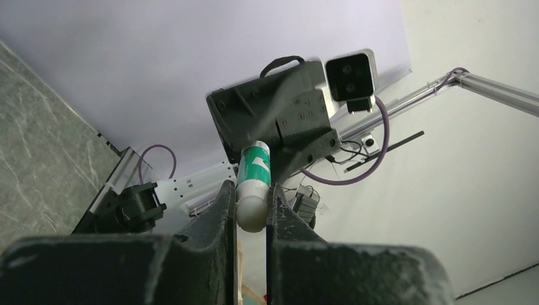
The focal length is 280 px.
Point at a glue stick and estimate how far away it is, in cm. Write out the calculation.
Position in the image: (253, 171)
Edge pixels: (237, 184), (269, 188)
Apparent span = √((269 - 237)² + (188 - 184)²) = 32 px
Real span ≈ 1.6 cm
Depth = focal length · real span / apparent span = 280 · 1.6 / 32 = 14.0 cm
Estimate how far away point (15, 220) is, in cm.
43.2
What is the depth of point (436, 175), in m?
1.265
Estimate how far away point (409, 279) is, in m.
0.032
